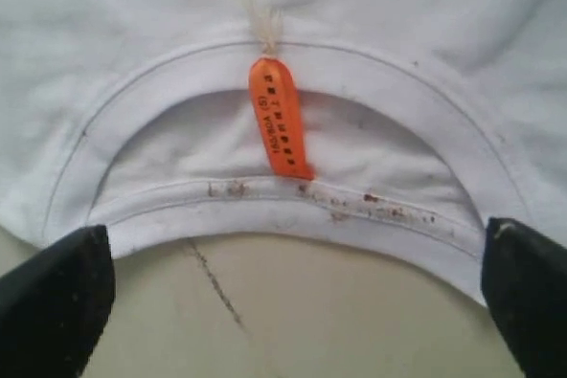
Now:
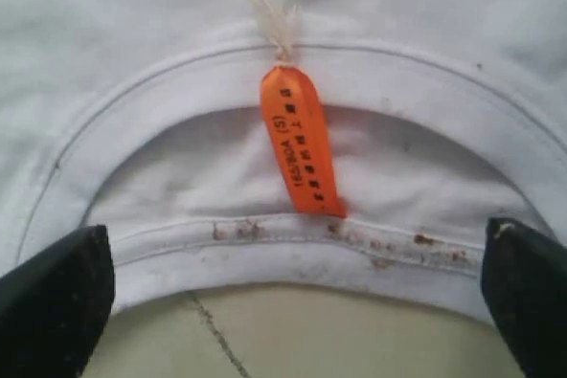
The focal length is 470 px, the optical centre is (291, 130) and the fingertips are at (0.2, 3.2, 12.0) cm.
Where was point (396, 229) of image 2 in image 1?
[350, 189]
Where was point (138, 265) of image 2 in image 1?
[147, 216]
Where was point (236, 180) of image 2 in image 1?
[227, 148]
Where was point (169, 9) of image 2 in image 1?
[178, 8]
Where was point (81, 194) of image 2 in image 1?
[103, 157]
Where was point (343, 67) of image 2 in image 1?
[313, 60]
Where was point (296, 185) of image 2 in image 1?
[274, 152]
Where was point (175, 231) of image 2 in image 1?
[178, 188]
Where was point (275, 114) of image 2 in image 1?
[259, 95]
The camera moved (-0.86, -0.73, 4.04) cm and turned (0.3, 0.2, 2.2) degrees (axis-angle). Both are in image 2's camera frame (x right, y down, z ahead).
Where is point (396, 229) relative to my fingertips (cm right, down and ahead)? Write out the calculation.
Match in image 1: (350, 189)
Lens distortion: small
With the camera's turn undone = (350, 189) rotated by (-0.3, -0.2, -2.2) degrees = (351, 189)
Parallax in x = 351 - 396 = -45 px
Pixels from centre = 351 - 291 = 60 px
Depth = (focal length * move right - pixels from centre * move ahead) / parallax = (470 * (-0.86) - 60 * 4.04) / (-45) = (-404.2 - 242.4) / (-45) = -646.6 / (-45) = 14.4 cm
Right of the camera = (x - centre x) * depth / focal length = (396 - 291) * 14.4 / 470 = 3.2 cm
Down from the camera = (y - centre y) * depth / focal length = (229 - 130) * 14.4 / 470 = 3.0 cm
Offset = (right, down, depth) - fingertips = (3.2, 3.0, 14.4) - (0.2, 3.2, 12.0) = (3.0, -0.2, 2.4) cm
If I closed now, would that point be between the fingertips? no
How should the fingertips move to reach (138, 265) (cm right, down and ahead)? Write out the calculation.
Match in image 1: (147, 216)
Lens distortion: small
With the camera's turn undone = (147, 216) rotated by (-0.3, -0.2, -2.2) degrees = (149, 224)
Parallax in y = 224 - 265 = -41 px
Pixels from centre = 224 - 130 = 94 px
Depth = (focal length * move down - pixels from centre * move ahead) / parallax = (470 * (-0.73) - 94 * 4.04) / (-41) = (-343.1 - 379.76) / (-41) = -722.86 / (-41) = 17.6 cm
Right of the camera = (x - centre x) * depth / focal length = (138 - 291) * 17.6 / 470 = -5.7 cm
Down from the camera = (y - centre y) * depth / focal length = (265 - 130) * 17.6 / 470 = 5.1 cm
Offset = (right, down, depth) - fingertips = (-5.7, 5.1, 17.6) - (0.2, 3.2, 12.0) = (-5.9, 1.9, 5.6) cm
If I closed now, would that point be between the fingertips? no
